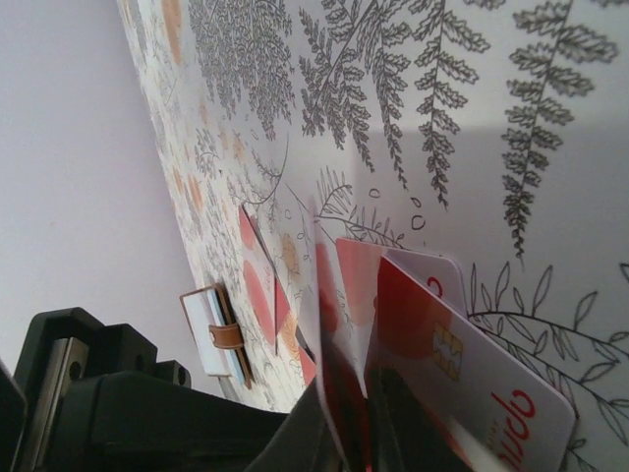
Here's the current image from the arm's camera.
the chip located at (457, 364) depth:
0.082 metres.
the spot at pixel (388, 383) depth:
0.081 metres.
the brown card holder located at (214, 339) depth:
0.398 metres.
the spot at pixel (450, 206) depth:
0.074 metres.
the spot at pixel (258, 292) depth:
0.251 metres.
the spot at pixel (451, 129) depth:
0.068 metres.
